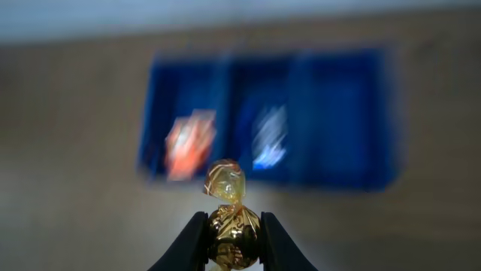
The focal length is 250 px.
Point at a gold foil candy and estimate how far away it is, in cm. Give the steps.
Position in the image: (225, 181)
Edge pixels: (210, 215), (254, 213)
Span in the image = √((254 − 210)² + (215 − 213)²) = 44 px
Physical span ≈ 1.5 cm
Depth = focal length × physical span / span in the image = 250 × 1.5 / 44 = 8.5 cm
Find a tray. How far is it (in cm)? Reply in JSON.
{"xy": [339, 120], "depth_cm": 35.1}
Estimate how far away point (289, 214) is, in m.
0.330
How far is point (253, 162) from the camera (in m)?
0.345
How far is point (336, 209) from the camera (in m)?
0.323
